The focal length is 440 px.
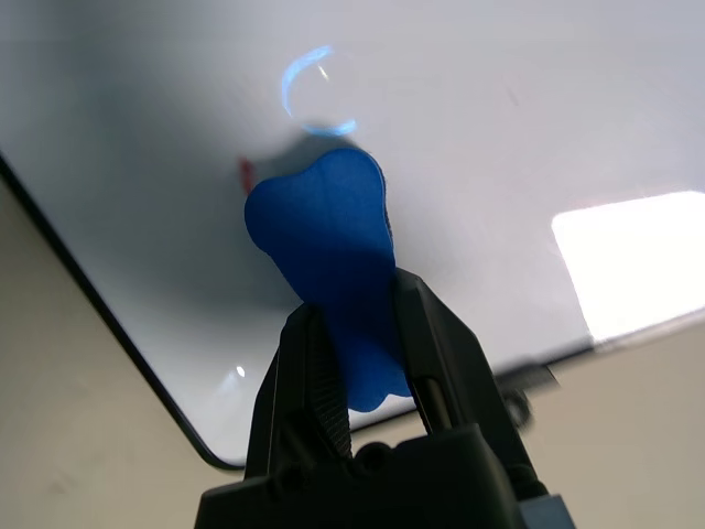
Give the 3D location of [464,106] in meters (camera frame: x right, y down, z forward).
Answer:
(0.036, -0.049, 0.133)

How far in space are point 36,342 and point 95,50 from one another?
0.107m

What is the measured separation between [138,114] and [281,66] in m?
0.047

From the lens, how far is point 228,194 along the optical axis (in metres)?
0.145

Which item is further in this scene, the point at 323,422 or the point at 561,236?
the point at 561,236

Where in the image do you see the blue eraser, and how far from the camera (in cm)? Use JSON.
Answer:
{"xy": [325, 259], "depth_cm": 12.6}

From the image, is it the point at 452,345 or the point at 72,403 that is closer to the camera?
the point at 452,345

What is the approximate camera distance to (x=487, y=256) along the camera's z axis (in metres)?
0.157

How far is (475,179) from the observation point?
144mm

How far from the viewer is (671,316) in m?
0.173

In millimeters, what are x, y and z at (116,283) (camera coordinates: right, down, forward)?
(-85, 7, 158)

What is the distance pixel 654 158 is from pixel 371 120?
3.79 inches

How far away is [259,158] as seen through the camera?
0.457ft

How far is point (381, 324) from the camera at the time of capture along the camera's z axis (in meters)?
0.130

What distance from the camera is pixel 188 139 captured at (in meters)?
0.136

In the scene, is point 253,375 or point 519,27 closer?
point 519,27

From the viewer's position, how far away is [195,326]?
168mm

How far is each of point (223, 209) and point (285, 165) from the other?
0.088 ft
